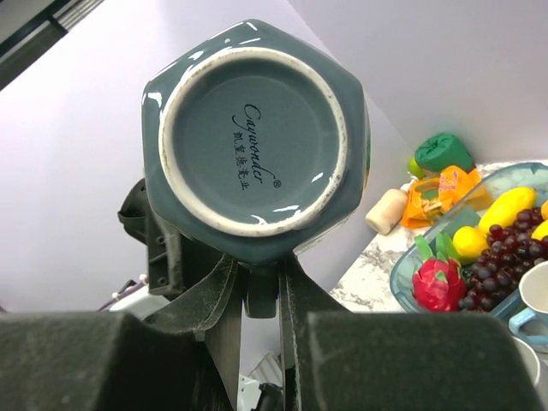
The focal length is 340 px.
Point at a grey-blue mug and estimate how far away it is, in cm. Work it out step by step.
Pixel: (255, 128)
Opposite edges: (194, 49), (314, 238)
Apparent span = sqrt((314 - 194)**2 + (238 - 49)**2) = 224 px
True span ~ 5.7 cm
Distance from the camera = focal length * true span / apparent span = 340 * 5.7 / 224 = 8.7 cm
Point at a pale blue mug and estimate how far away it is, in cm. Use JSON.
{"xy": [533, 284], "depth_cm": 45.0}
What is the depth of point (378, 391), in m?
0.03
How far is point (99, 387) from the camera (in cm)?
3.1
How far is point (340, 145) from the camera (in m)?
0.08
